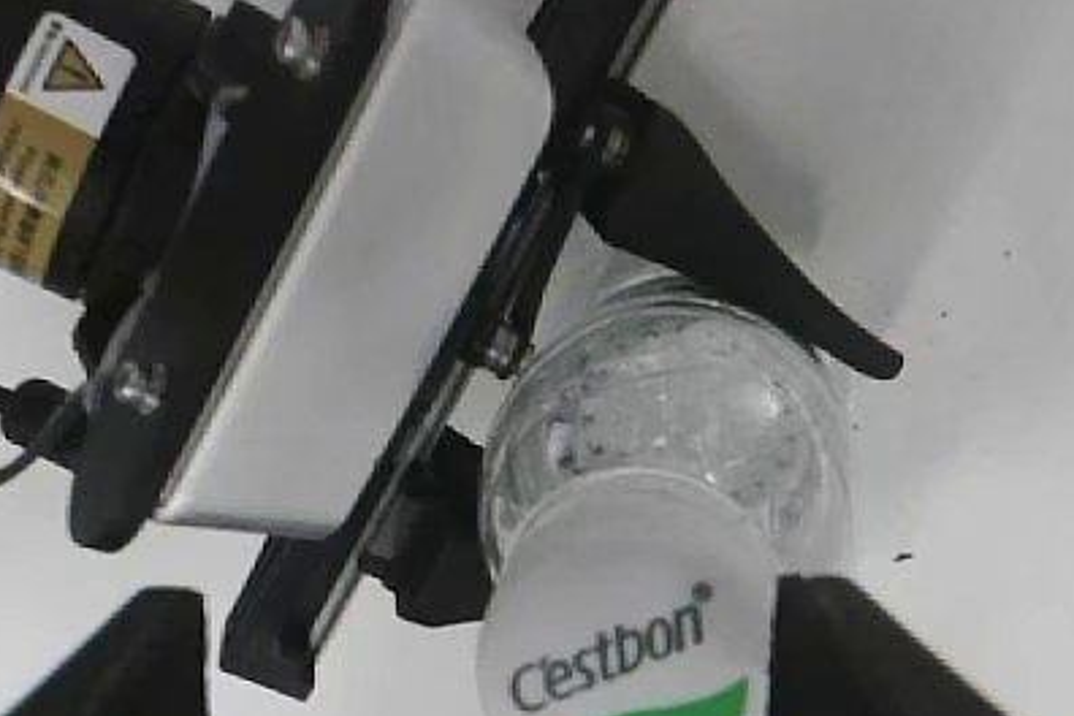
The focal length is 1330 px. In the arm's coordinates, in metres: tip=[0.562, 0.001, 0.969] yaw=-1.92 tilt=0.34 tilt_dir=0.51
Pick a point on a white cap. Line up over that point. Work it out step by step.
White cap: at (622, 668)
Where the gripper would land: (515, 643)
Error right in the image: about 0.011 m
Error up in the image: about -0.001 m
Image right, in the arm's axes = (cos(yaw), sin(yaw)) = (cos(-1.92), sin(-1.92)) = (-0.342, -0.940)
Image up, in the arm's axes = (-sin(yaw), cos(yaw)) = (0.940, -0.342)
Move = error right * image right + error up * image up = 0.011 * (-0.342, -0.940) + (-0.001) * (0.940, -0.342) = (-0.005, -0.010) m
Goal = tip + move = (0.562, 0.001) + (-0.005, -0.010) = (0.557, -0.009) m
Length of the move = sqrt((-0.005)^2 + (-0.010)^2) = 0.011 m
Already lined up (within 0.02 m)? 0.011 < 0.02, so yes
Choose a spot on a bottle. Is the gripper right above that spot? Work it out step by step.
Bottle: at (622, 565)
Where the gripper would land: (515, 643)
Error right in the image: about 0.011 m
Error up in the image: about 0.008 m
Image right, in the arm's axes = (cos(yaw), sin(yaw)) = (cos(-1.92), sin(-1.92)) = (-0.342, -0.940)
Image up, in the arm's axes = (-sin(yaw), cos(yaw)) = (0.940, -0.342)
Move = error right * image right + error up * image up = 0.011 * (-0.342, -0.940) + 0.008 * (0.940, -0.342) = (0.004, -0.013) m
Goal = tip + move = (0.562, 0.001) + (0.004, -0.013) = (0.566, -0.012) m
Length of the move = sqrt(0.004^2 + (-0.013)^2) = 0.014 m
Lined up (within 0.02 m)? 0.014 < 0.02, so yes
